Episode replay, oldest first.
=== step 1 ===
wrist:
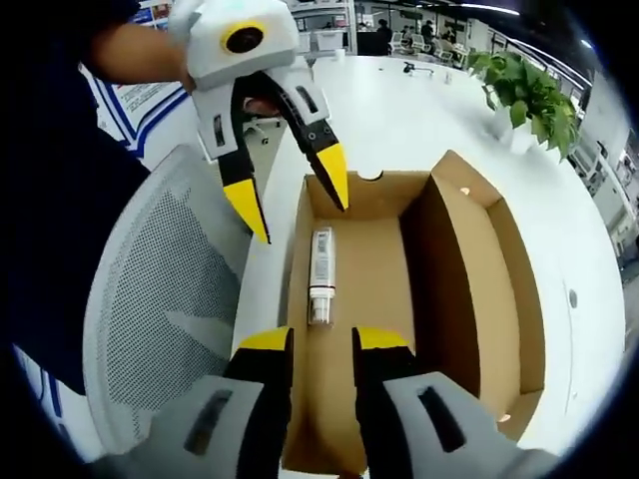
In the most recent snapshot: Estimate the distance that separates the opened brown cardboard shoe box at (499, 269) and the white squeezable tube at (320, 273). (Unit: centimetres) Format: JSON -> {"answer_cm": 23.2}
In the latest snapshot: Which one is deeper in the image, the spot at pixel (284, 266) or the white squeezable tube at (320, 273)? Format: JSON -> {"answer": "spot at pixel (284, 266)"}
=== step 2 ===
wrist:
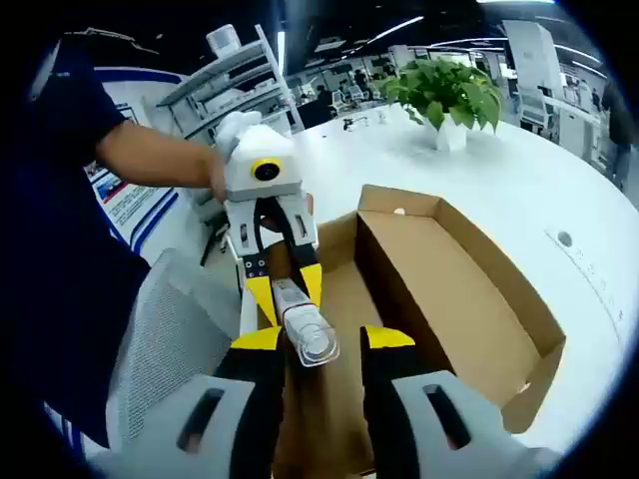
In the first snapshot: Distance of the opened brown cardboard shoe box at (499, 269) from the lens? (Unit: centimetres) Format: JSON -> {"answer_cm": 19.4}
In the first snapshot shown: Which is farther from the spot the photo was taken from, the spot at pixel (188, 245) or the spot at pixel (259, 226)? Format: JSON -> {"answer": "spot at pixel (188, 245)"}
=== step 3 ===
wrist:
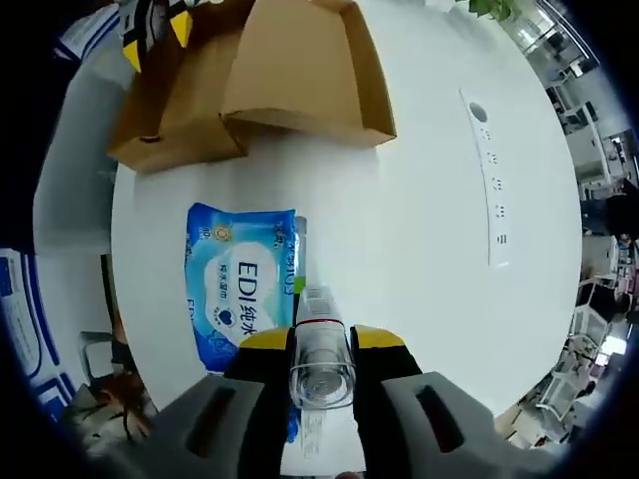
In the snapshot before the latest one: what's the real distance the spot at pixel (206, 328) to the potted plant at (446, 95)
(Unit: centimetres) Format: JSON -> {"answer_cm": 74.9}
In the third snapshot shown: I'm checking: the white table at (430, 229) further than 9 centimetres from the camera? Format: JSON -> {"answer": true}
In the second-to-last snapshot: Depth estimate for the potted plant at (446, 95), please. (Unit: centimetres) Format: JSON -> {"answer_cm": 38.1}
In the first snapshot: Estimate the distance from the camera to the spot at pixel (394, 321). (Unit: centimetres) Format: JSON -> {"answer_cm": 21.7}
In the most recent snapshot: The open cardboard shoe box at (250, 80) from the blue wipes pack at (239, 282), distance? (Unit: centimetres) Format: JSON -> {"answer_cm": 18.3}
